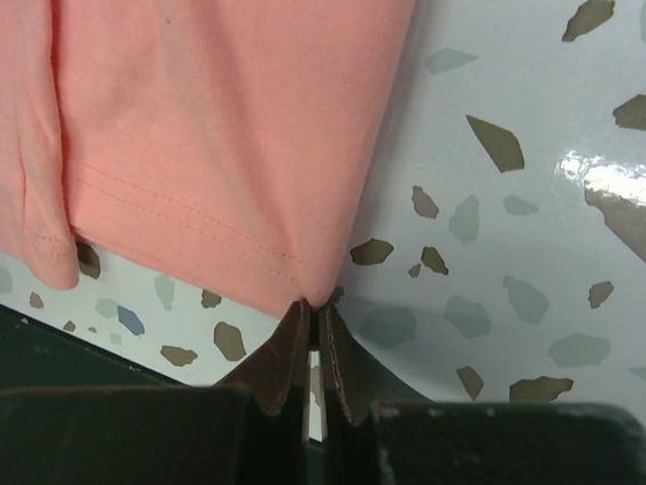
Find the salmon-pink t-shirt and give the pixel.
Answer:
(207,114)

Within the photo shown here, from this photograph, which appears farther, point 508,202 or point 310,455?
point 310,455

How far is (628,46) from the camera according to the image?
9.7 centimetres

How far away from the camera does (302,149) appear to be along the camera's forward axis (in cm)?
12.6

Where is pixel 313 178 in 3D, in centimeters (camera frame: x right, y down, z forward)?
(-0.3, -1.8, 12.8)

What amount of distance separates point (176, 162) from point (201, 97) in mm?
26

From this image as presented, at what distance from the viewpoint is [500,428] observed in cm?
3.2

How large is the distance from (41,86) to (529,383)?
0.181 metres

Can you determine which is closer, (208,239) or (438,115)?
(438,115)

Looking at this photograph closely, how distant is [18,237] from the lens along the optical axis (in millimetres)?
178

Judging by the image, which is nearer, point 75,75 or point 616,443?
point 616,443

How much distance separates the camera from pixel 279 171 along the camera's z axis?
132 mm

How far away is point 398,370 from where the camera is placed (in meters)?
0.155

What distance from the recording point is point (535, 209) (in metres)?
0.117

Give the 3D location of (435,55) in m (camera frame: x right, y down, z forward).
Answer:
(0.027, -0.045, 0.111)

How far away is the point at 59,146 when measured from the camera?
153 mm
